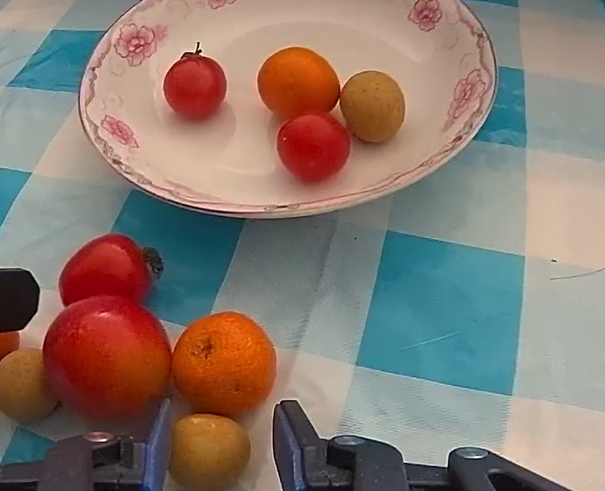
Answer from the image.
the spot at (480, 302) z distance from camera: 196 millimetres
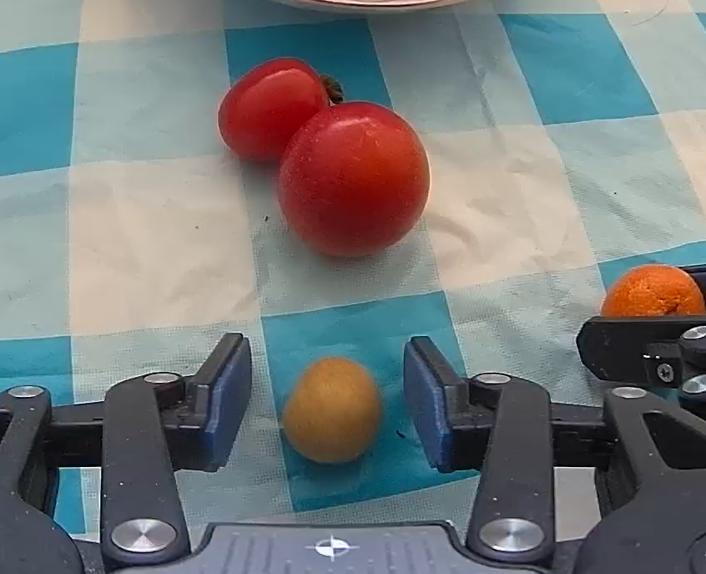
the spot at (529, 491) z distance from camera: 76 millimetres
